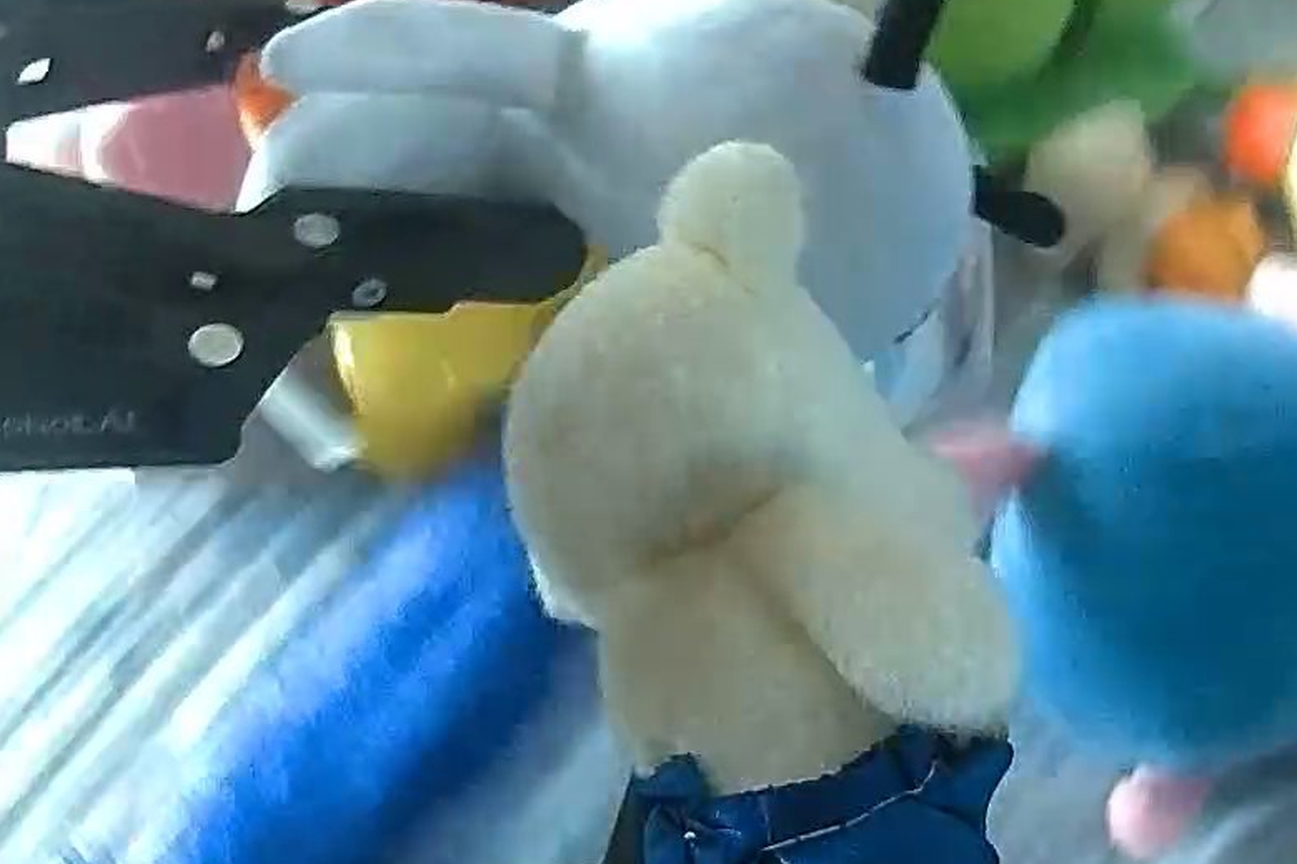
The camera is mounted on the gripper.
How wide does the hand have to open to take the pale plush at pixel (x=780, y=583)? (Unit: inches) 1.5 inches
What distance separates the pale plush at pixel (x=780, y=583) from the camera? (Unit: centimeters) 9.5 centimeters
